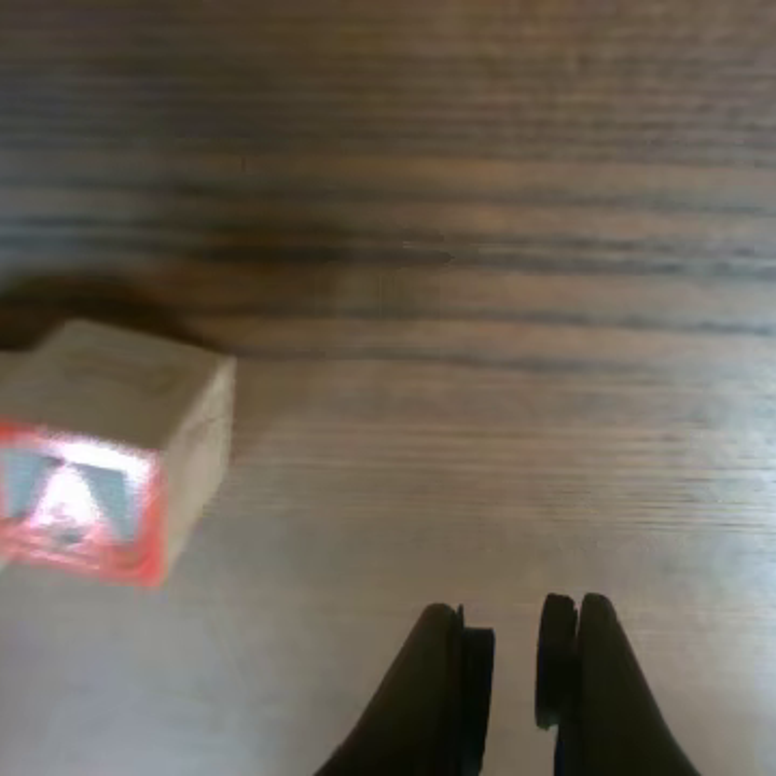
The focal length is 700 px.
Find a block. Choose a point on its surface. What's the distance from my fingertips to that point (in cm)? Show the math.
Where the fingertips would meet: at (470, 642), depth ≈ 9.5 cm
Block: at (98, 434), depth ≈ 10.6 cm
Ahead = object depth - fingertip depth = 10.6 - 9.5 = 1.1 cm
Right of the fingertips ≈ -5.7 cm
Down from the fingertips ≈ -2.7 cm
Distance = √(ahead² + right² + down²) = √(1.1² + (-5.7)² + (-2.7)²) = 6.4 cm
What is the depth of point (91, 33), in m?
0.103
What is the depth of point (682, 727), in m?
0.187
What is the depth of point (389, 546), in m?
0.157
